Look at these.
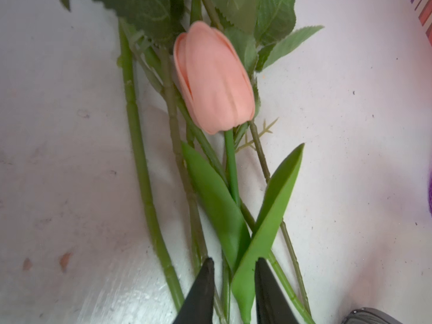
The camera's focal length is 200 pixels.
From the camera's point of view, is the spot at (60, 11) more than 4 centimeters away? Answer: Yes
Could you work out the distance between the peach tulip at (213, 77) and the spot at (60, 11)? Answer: About 7.6 centimeters
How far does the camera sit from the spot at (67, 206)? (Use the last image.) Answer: About 9.7 centimeters
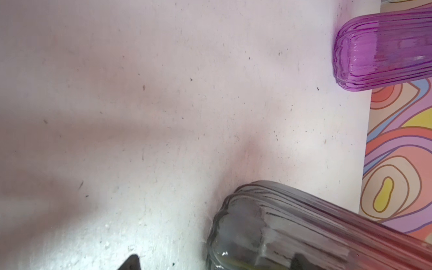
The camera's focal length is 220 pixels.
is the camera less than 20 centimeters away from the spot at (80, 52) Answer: Yes
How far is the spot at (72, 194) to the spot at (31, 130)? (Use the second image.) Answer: About 3.2 centimeters
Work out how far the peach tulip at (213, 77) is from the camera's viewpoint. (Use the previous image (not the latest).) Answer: About 8.3 centimeters
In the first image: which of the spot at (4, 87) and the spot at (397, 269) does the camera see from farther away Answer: The spot at (397, 269)
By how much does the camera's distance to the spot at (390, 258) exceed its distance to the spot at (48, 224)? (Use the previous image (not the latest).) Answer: About 15.3 centimeters
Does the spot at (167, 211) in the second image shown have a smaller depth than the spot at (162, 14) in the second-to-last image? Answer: No
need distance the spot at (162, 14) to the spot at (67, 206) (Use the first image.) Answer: About 8.8 centimeters
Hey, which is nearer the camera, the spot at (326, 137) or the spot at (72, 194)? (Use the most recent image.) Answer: The spot at (72, 194)
